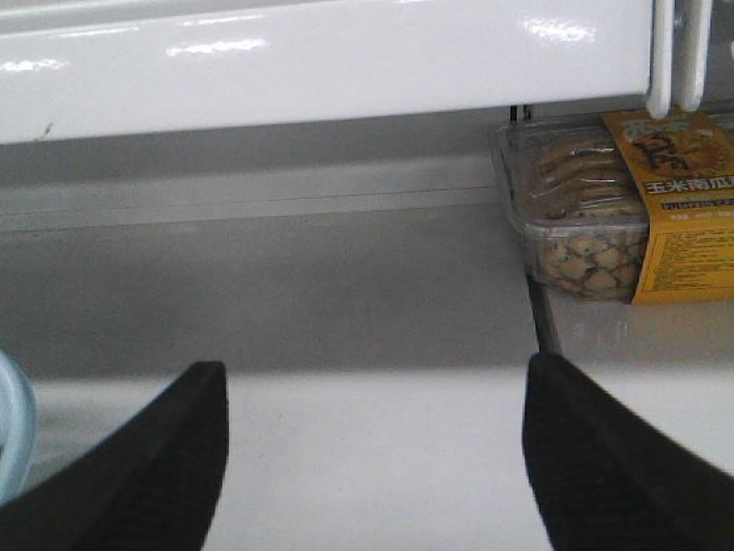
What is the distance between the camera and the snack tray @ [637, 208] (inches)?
Around 16.3 inches.
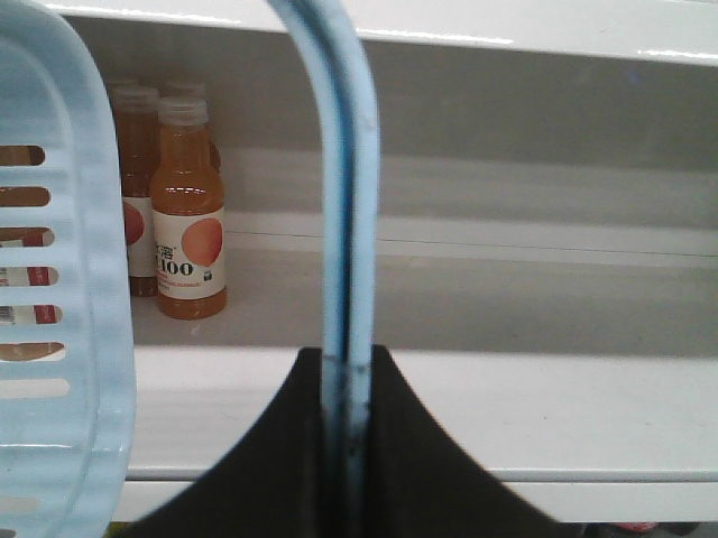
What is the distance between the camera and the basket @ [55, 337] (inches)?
Around 9.9 inches.
